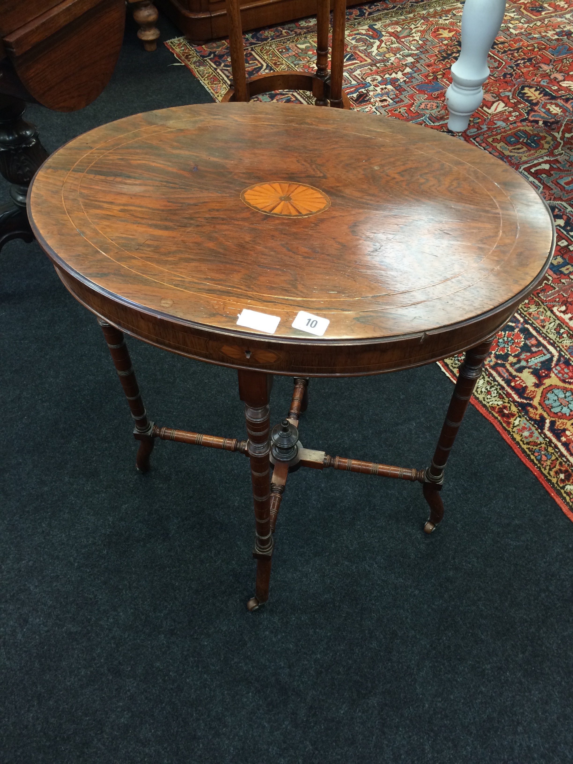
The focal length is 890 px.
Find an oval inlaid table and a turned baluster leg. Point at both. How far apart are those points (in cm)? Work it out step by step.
Oval inlaid table: pixel (292, 263), depth: about 141.0 cm
Turned baluster leg: pixel (259, 472), depth: about 155.8 cm
Difference in the image plane: about 35.1 cm
Depth difference = 155.8 - 141.0 = 14.8 cm
Distance = sqrt(difference in the image plane^2 + depth difference^2) = sqrt(35.1^2 + 14.8^2) = 38.1 cm
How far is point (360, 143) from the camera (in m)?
1.704
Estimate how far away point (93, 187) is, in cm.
155.1
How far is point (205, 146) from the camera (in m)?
1.675
